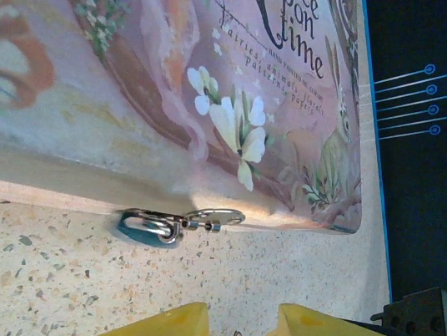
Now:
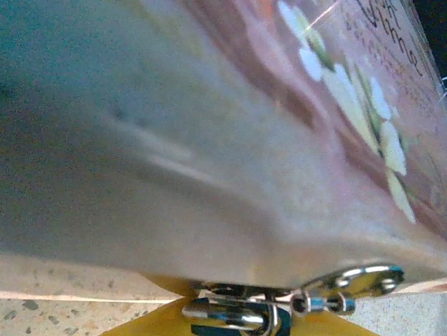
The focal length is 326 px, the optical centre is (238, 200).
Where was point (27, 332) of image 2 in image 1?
[23, 263]
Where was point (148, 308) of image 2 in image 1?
[123, 253]
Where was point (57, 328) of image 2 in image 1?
[48, 262]
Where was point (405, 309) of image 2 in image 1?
[336, 278]
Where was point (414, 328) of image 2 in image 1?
[341, 294]
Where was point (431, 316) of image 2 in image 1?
[356, 286]
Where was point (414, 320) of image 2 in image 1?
[342, 288]
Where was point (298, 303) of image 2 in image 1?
moved
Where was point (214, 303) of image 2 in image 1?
moved
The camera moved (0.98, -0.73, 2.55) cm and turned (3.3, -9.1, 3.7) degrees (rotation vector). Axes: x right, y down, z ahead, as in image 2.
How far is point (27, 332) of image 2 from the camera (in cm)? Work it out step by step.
Match in image 1: (23, 263)
Lens distortion: small
Without the rotation = (23, 263) rotated by (-3.3, 9.1, -3.7) degrees = (93, 288)
Parallax in x = 93 - 27 = 66 px
Pixels from centre = 93 - 238 = -145 px
Depth = (focal length * move right - pixels from centre * move ahead) / parallax = (326 * 0.98 - (-145) * 2.55) / 66 = (319.48 - (-369.75)) / 66 = 689.23 / 66 = 10.4 cm
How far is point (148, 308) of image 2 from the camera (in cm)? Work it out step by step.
Match in image 1: (123, 253)
Lens distortion: small
Without the rotation = (123, 253) rotated by (-3.3, 9.1, -3.7) degrees = (182, 275)
Parallax in x = 182 - 148 = 34 px
Pixels from centre = 182 - 238 = -56 px
Depth = (focal length * move right - pixels from centre * move ahead) / parallax = (326 * 0.98 - (-56) * 2.55) / 34 = (319.48 - (-142.8)) / 34 = 462.28 / 34 = 13.6 cm
